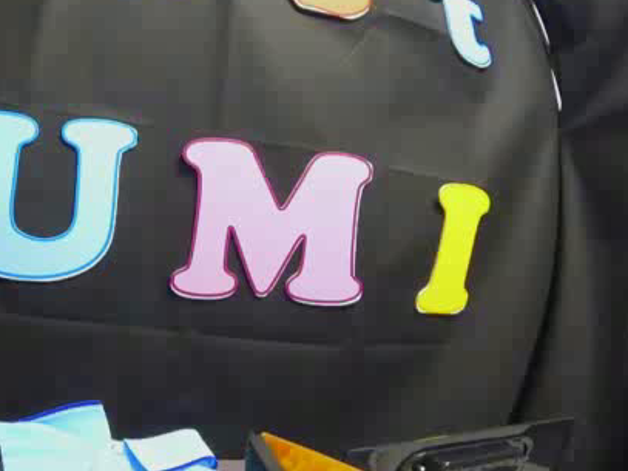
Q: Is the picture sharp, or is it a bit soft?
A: The picture is a bit soft, with little fine detail in the dark areas.
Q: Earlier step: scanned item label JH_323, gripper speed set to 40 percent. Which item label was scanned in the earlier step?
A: JH_323
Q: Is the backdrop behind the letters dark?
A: Yes, it is dark.
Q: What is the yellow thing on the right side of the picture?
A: It is a yellow cut-out letter I.
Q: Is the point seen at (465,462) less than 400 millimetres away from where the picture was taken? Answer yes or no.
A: no
